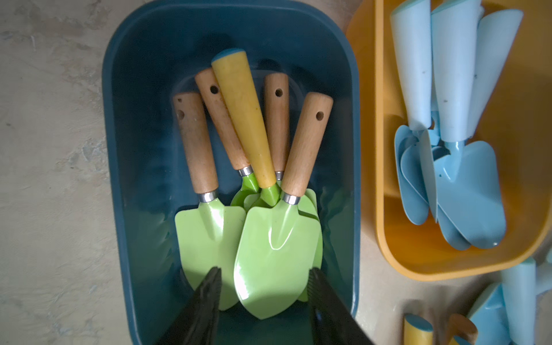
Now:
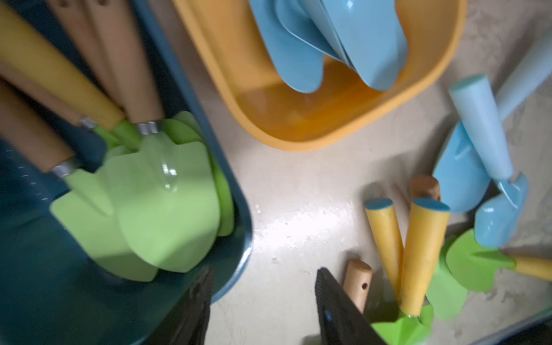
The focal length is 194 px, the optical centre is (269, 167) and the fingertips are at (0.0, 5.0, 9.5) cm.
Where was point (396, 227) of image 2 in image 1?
out of view
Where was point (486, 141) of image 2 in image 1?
[519, 310]
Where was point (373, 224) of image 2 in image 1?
[407, 337]
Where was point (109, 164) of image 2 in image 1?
[250, 212]
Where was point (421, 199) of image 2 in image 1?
[460, 339]
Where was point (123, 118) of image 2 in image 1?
[275, 182]
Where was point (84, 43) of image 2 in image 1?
[277, 123]
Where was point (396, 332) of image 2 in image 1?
out of view
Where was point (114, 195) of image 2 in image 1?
[241, 237]
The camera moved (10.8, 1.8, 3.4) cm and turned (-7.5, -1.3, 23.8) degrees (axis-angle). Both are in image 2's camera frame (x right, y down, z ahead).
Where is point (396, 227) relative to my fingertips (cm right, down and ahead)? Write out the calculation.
Same point in image 1: out of view, so can't triangulate
Depth ~ 18.7 cm
Right of the camera ~ 12.4 cm
Down from the camera ~ 5.4 cm
Offset = (right, down, depth) - fingertips = (12.4, 5.4, 18.7) - (0.0, 5.0, 9.5) = (12.4, 0.4, 9.2) cm
Is that point where the fingertips would close? no
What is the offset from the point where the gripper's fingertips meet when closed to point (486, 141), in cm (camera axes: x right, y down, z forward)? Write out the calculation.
Same point in image 1: (519, 310)
Lens distortion: small
Corrected for the turn = (519, 310) rotated by (7.5, 1.3, -23.8) degrees = (549, 171)
Shift in x = 549 - 486 = 63 px
Pixels from centre = 549 - 269 = 280 px
Depth = (focal length * move right - pixels from centre * move ahead) / shift = (194 * 10.8 - 280 * 3.4) / 63 = (2095.2 - 952) / 63 = 1143.2 / 63 = 18.1 cm
Right of the camera ~ 20.5 cm
Down from the camera ~ -2.3 cm
Offset = (right, down, depth) - fingertips = (20.5, -2.3, 18.1) - (0.0, 5.0, 9.5) = (20.5, -7.3, 8.6) cm
Is that point where the fingertips would close? no
